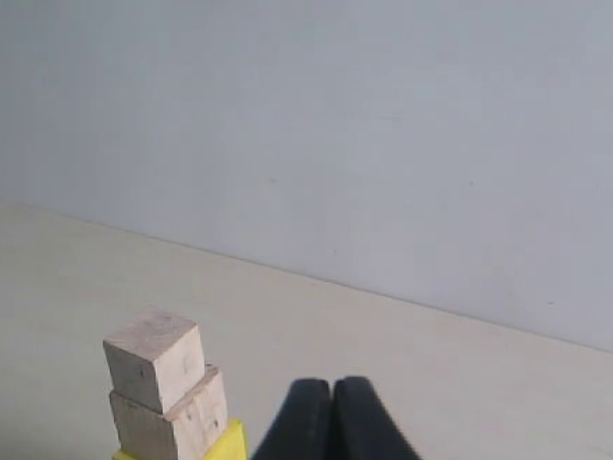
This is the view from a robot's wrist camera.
> How far is the spot at pixel (x=184, y=360) from me, looking through this camera? (Unit: cm)
39.9
> Nearer to camera: the spot at pixel (x=480, y=102), or the spot at pixel (x=150, y=153)?
spot at pixel (x=480, y=102)
> From the camera, how far is the spot at pixel (x=494, y=57)? (Unit: cm)
62.3
> depth of the spot at pixel (x=189, y=293)
(Unit: cm)
83.5
> Where along the depth axis is the spot at pixel (x=553, y=171), counting from the camera? (Unit: cm)
64.5
